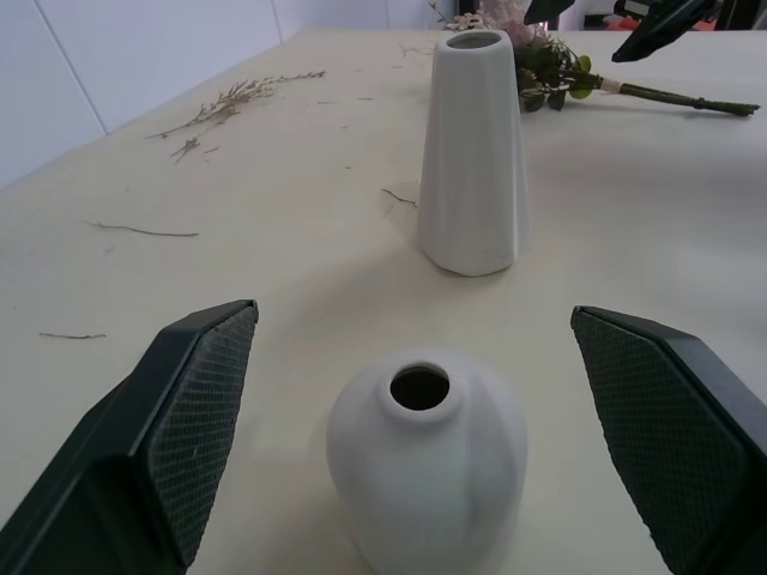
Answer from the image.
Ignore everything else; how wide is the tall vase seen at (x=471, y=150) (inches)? Looks like 2.3 inches.
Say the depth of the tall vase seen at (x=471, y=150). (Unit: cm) 26.5 centimetres from the camera.
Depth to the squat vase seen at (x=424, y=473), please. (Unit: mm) Looks like 124 millimetres.
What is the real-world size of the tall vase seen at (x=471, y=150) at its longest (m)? 0.140 metres end to end.
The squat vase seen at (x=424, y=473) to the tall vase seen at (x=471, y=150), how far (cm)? Roughly 19.2 centimetres.
